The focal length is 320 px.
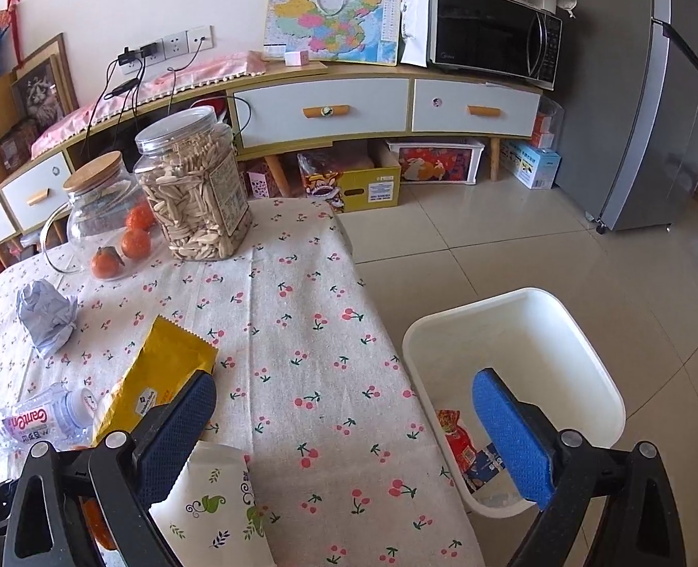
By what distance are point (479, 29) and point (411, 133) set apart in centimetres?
39.3

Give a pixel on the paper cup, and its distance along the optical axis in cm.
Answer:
(213, 510), 12.4 cm

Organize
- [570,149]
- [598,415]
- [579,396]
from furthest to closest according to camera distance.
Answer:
[570,149]
[579,396]
[598,415]

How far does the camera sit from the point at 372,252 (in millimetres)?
803

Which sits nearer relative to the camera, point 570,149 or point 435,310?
point 435,310

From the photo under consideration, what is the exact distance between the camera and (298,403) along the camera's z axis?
0.714ft

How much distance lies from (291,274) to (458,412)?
0.35 metres

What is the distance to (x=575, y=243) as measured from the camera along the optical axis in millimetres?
836

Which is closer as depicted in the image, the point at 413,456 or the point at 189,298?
the point at 413,456

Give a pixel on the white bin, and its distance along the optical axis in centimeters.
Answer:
(526, 320), 37.4 centimeters

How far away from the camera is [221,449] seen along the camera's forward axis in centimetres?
15.7

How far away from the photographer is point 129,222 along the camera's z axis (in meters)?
0.29

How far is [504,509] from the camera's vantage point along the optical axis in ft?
0.63

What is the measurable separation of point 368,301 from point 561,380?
0.951ft

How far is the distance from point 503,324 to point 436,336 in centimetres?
10.8

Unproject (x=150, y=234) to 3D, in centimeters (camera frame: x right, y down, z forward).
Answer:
(-24.5, -6.1, 33.3)

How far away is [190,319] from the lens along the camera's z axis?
0.27 meters

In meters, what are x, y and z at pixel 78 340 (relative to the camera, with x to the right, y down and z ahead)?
(-0.296, 0.062, 0.248)

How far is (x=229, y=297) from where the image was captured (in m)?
0.29
